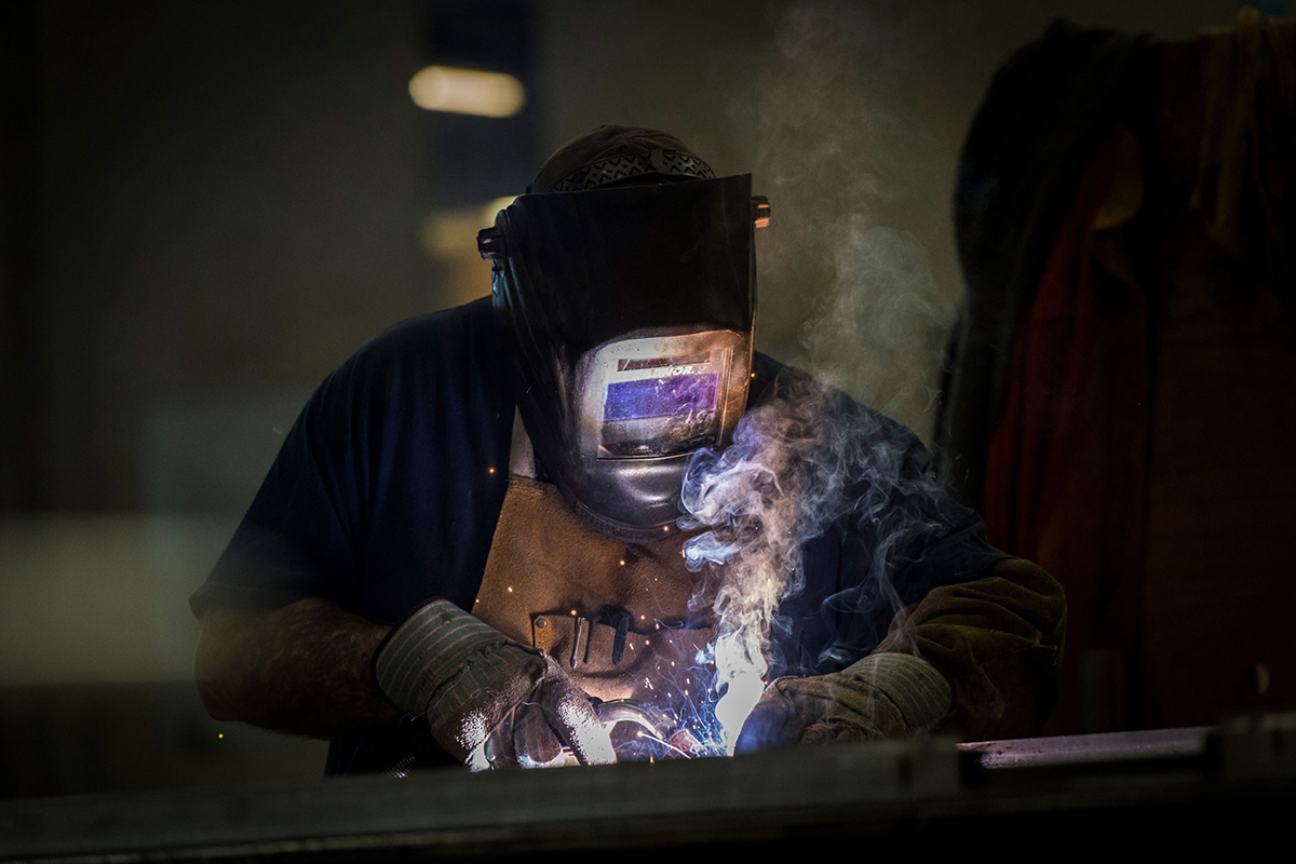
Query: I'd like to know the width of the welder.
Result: 55 centimetres
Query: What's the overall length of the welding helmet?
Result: 35 centimetres
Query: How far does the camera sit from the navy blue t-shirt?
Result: 97 centimetres
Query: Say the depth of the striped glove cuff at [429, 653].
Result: 91 centimetres
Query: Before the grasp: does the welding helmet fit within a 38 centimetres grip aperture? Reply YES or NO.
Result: YES
